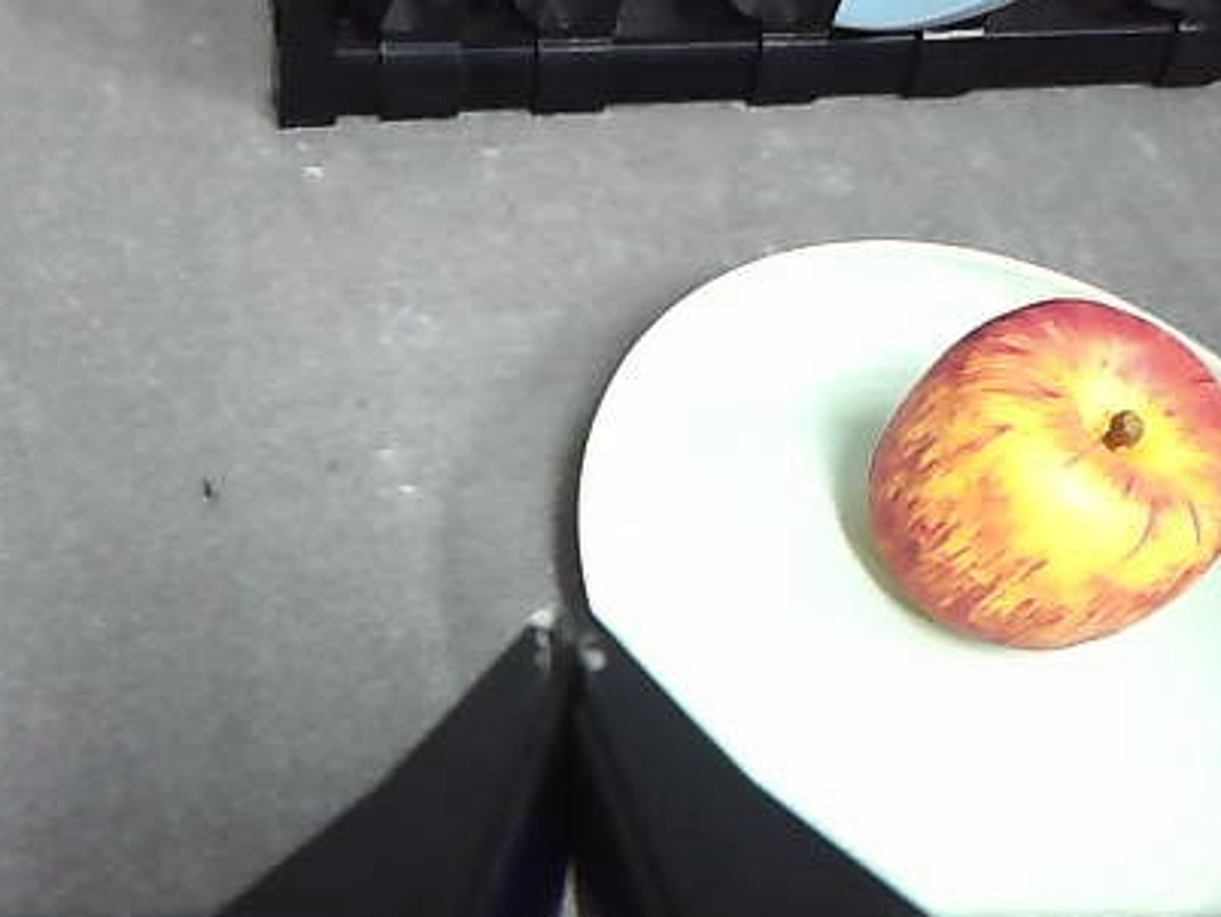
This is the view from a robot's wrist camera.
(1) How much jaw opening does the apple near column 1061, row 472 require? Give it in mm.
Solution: Approximately 80 millimetres.
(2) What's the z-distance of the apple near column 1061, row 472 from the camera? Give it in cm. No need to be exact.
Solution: Approximately 28 centimetres.
